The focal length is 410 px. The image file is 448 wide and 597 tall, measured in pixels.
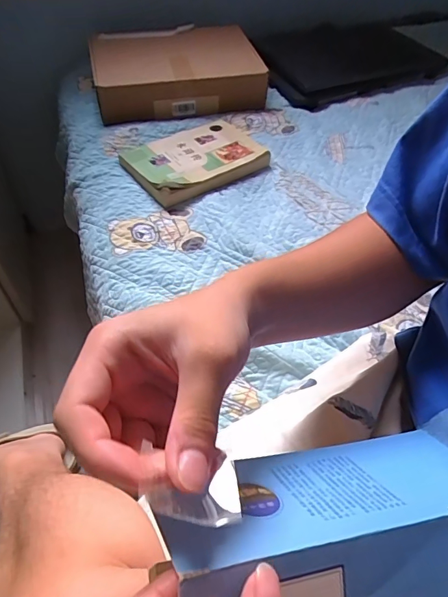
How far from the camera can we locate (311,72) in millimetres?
1154

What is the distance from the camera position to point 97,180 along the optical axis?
2.464 feet

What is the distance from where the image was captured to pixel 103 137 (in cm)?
82.3

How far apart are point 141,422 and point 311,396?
216 millimetres

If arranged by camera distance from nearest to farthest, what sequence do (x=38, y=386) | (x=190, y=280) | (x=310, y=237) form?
(x=190, y=280)
(x=310, y=237)
(x=38, y=386)

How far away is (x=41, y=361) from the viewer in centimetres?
106.7

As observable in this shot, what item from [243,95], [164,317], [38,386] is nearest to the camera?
[164,317]

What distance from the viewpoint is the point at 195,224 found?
0.682 metres

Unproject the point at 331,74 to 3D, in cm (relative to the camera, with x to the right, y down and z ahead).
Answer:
(29.9, -62.3, 114.9)

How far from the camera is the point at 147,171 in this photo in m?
0.740

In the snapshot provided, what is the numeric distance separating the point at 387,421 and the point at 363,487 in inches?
4.05

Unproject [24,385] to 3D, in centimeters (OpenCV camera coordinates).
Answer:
(-49.5, 21.5, 102.6)

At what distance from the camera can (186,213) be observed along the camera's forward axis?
70.1cm

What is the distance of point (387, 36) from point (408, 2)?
5.60 inches

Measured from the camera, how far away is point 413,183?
330 mm

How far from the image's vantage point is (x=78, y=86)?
963mm

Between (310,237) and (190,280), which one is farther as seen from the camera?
(310,237)

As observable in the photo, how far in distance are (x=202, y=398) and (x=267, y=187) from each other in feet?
2.075

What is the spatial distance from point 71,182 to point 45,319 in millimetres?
433

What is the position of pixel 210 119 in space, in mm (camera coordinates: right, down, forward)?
(-29, -379, 872)

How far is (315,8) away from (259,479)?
1.293m

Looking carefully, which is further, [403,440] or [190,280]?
[190,280]

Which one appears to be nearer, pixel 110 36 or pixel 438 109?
pixel 438 109
